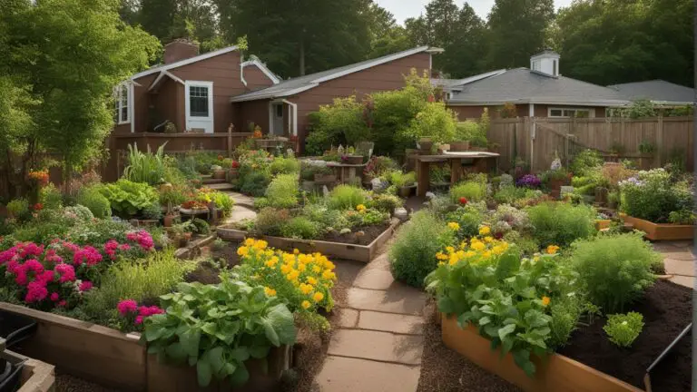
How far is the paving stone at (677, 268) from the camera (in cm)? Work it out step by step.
Endpoints: (664, 266), (695, 268)
Real span ~ 30.9 cm
Span in pixels = sqrt((695 - 664)**2 + (268 - 266)**2) = 31 px
Focal length ~ 590 px
Distance = focal length * real span / span in pixels = 590 * 30.9 / 31 = 588.1 cm
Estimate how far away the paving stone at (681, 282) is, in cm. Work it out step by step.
Endpoints: (669, 278), (694, 283)
Real span ~ 23.0 cm
Span in pixels = sqrt((694 - 669)**2 + (283 - 278)**2) = 25 px
Distance = focal length * real span / span in pixels = 590 * 23.0 / 25 = 542.8 cm
